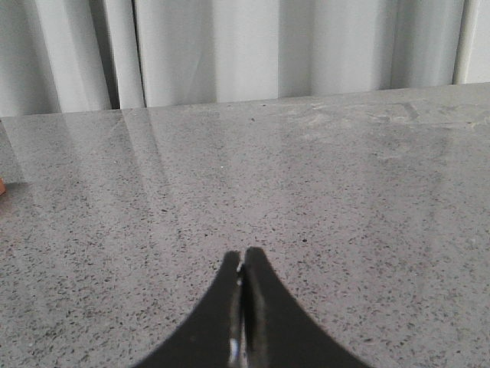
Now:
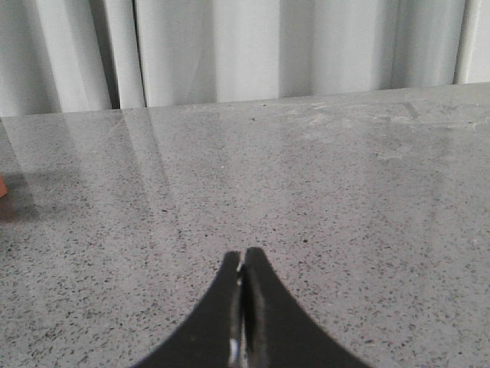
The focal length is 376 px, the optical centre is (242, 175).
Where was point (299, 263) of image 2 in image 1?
[298, 262]
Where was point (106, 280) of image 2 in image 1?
[106, 279]
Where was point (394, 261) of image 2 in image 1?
[393, 261]
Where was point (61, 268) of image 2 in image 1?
[61, 268]
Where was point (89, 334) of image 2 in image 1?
[89, 333]
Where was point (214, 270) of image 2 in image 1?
[214, 269]
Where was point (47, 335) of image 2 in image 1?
[47, 334]
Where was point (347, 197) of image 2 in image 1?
[346, 197]
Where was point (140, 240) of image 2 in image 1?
[140, 240]
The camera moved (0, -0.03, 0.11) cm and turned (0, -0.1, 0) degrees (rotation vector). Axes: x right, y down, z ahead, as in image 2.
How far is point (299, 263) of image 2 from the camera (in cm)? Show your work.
In image 1: (298, 262)
Lens distortion: small
Corrected for the turn = (298, 262) rotated by (0, 0.1, 0) degrees = (299, 262)
Shift in y = 262 - 263 = -1 px, too small to triangulate
Depth: about 25.1 cm
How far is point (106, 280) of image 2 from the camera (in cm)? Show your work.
In image 1: (106, 279)
Lens distortion: small
Corrected for the turn = (106, 279) rotated by (0, 0.1, 0) degrees = (107, 279)
Shift in x = 107 - 106 = 1 px, too small to triangulate
Depth: about 25.0 cm
